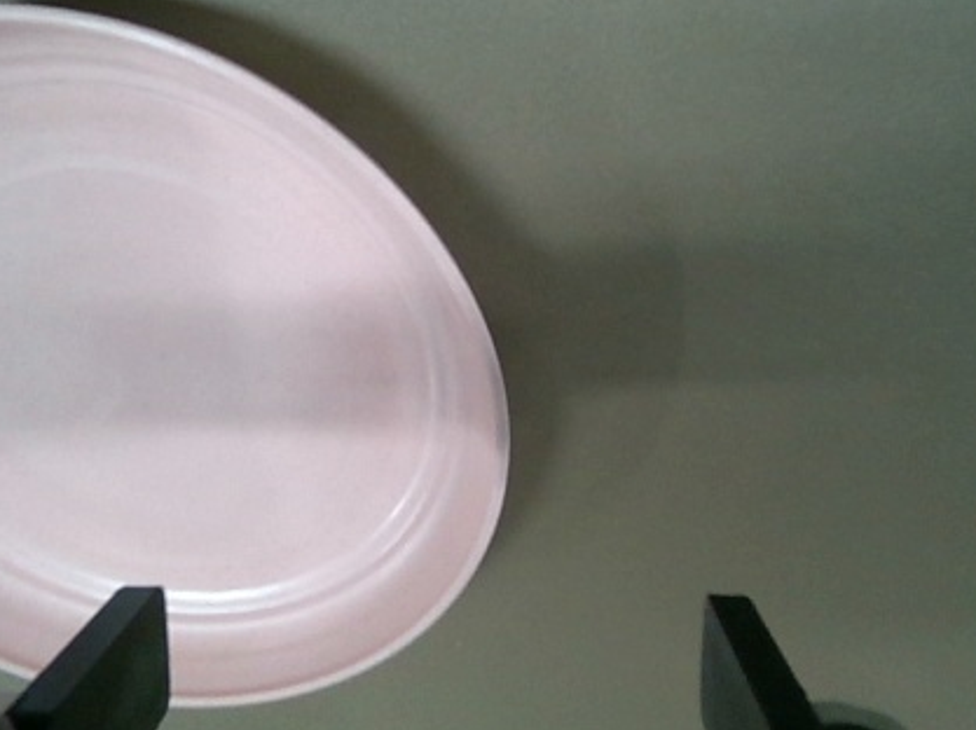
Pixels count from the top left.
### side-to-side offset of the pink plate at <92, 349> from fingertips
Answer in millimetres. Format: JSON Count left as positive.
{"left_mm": 92}

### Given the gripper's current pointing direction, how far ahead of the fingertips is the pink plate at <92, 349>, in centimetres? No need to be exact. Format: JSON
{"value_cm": 7}

